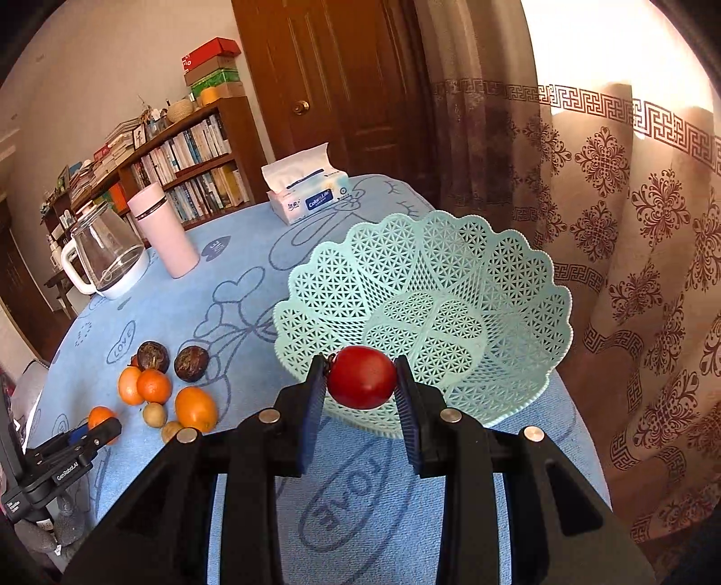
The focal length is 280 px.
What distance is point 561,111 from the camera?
0.319m

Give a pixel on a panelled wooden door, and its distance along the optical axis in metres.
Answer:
[343,86], 0.960 metres

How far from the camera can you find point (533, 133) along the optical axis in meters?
0.570

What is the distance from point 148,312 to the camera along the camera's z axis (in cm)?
33.6

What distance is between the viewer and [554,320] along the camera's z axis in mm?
157

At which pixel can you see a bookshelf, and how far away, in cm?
[180, 162], 105.6 cm

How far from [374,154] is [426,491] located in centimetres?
128.7

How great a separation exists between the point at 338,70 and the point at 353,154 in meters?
0.422

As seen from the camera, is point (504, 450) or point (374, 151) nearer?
point (504, 450)

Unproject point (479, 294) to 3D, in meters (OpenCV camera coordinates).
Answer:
(0.110, -0.001, 0.233)

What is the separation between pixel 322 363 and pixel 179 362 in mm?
203

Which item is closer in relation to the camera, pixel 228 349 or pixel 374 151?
pixel 228 349

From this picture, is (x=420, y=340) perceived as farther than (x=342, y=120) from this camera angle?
No

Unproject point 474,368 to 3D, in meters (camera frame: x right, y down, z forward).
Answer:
(0.087, 0.055, 0.188)

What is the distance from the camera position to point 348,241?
258 mm

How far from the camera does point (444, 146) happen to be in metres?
0.846

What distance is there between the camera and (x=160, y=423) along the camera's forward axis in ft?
0.614

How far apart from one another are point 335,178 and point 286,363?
35.8 centimetres

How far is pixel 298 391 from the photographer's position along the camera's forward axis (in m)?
0.089
